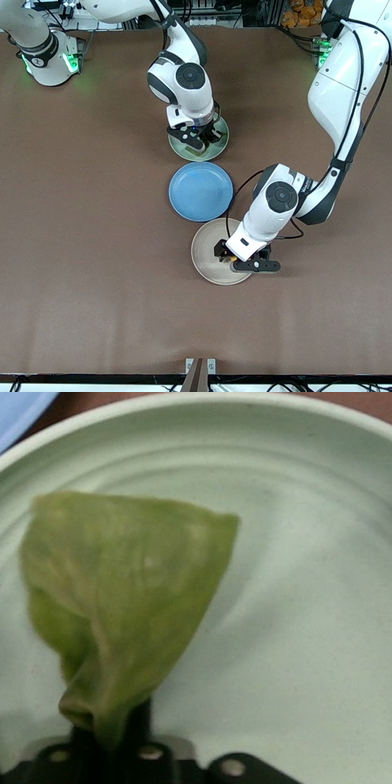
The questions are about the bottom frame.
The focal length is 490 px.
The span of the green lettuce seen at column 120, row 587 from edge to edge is five centimetres.
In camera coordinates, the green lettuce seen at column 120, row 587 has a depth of thirteen centimetres.
